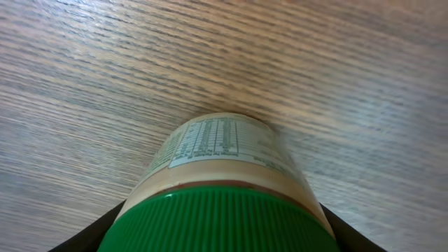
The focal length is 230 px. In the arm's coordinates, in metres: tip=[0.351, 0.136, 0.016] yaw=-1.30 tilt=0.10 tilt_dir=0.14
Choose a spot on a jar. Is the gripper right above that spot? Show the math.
Jar: at (224, 189)
Going straight down, the gripper lands at: (220, 173)
Error right in the picture ≈ 0.001 m
Error up in the picture ≈ 0.031 m, ignoring height (the point only appears below the landing spot because of the viewpoint)
Picture right, in the arm's axes = (cos(yaw), sin(yaw)) = (cos(-1.30), sin(-1.30)) = (0.267, -0.964)
Picture up, in the arm's axes = (-sin(yaw), cos(yaw)) = (0.964, 0.267)
Move = error right × picture right + error up × picture up = 0.001 × (0.267, -0.964) + 0.031 × (0.964, 0.267) = (0.030, 0.007) m
New position = tip + move = (0.351, 0.136) + (0.030, 0.007) = (0.381, 0.143) m
Distance to move = √(0.030² + 0.007²) = 0.031 m
Lined up (within 0.02 m)? 0.031 ≥ 0.02, so no
